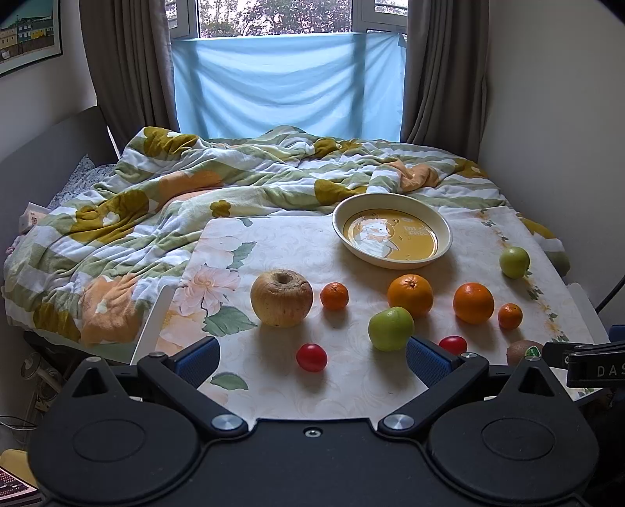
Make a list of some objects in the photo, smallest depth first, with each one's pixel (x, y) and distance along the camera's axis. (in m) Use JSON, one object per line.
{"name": "brown kiwi", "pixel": [516, 352], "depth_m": 0.273}
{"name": "red cherry tomato", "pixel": [311, 357], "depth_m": 0.292}
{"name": "red cherry tomato", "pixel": [456, 345], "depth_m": 0.293}
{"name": "green apple", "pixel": [390, 329], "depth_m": 0.297}
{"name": "large yellowish apple", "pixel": [281, 298], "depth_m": 0.307}
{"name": "orange fruit", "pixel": [510, 315], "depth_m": 0.318}
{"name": "orange fruit", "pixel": [473, 303], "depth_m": 0.322}
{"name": "orange fruit", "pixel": [413, 293], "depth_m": 0.328}
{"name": "orange fruit", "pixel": [334, 296], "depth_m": 0.351}
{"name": "green apple", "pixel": [514, 262], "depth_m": 0.378}
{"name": "yellow white round tray", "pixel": [380, 250], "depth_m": 0.440}
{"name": "patterned blanket", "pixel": [90, 274], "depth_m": 0.672}
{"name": "gray patterned pillow", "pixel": [85, 174], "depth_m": 0.993}
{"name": "gray curtain", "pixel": [445, 94], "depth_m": 1.212}
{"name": "blue cloth", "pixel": [346, 85], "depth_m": 1.358}

